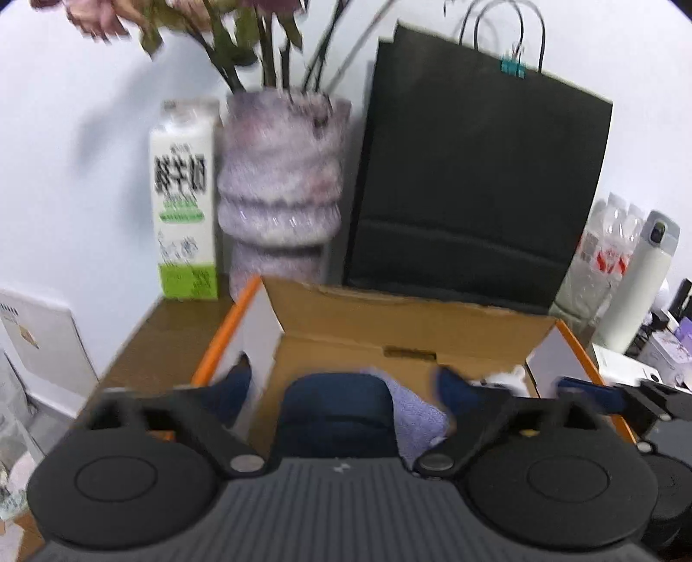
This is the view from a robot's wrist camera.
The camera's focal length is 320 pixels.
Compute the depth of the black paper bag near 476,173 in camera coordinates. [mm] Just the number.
283
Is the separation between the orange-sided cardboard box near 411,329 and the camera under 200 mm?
no
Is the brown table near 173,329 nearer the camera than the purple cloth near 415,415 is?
no
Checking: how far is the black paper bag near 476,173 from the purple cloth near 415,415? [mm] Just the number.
230
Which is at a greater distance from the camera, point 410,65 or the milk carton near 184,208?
milk carton near 184,208
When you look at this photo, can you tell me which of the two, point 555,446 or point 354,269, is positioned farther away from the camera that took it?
point 354,269
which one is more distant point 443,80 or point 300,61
point 300,61
